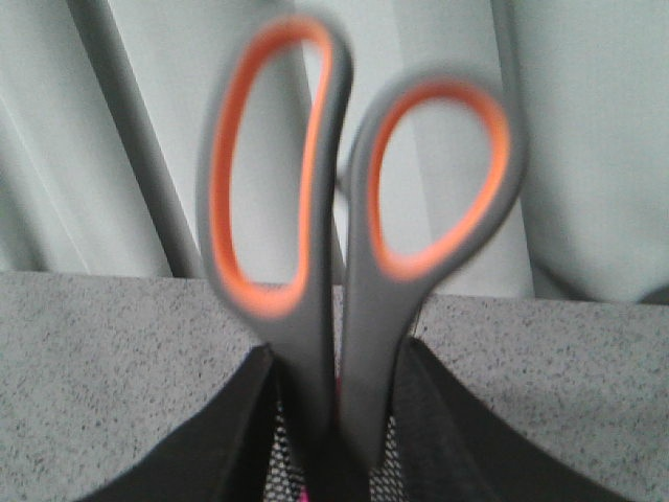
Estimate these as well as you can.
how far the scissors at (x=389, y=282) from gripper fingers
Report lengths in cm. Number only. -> 2.7
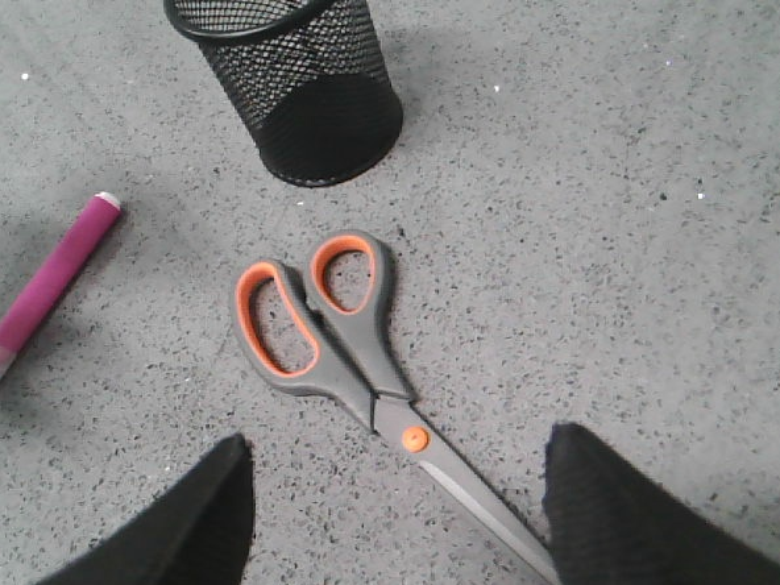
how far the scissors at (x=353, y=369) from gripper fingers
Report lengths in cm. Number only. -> 15.5
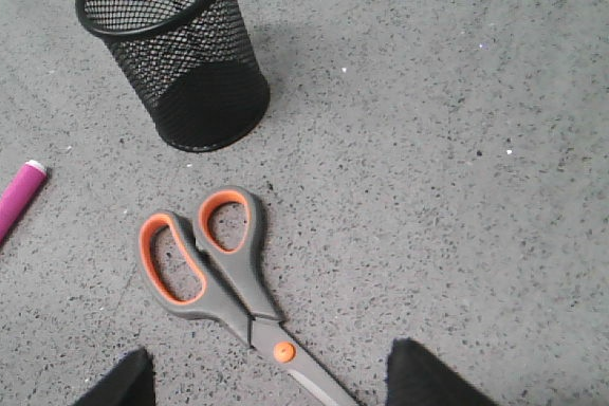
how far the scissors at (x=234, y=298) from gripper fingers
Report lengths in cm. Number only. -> 15.4
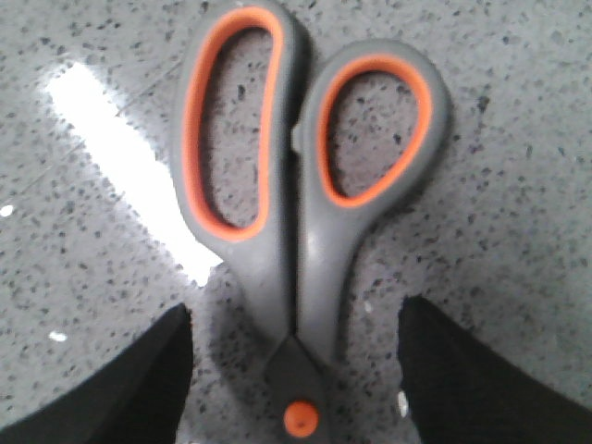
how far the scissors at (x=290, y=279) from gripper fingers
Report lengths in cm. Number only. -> 1.9
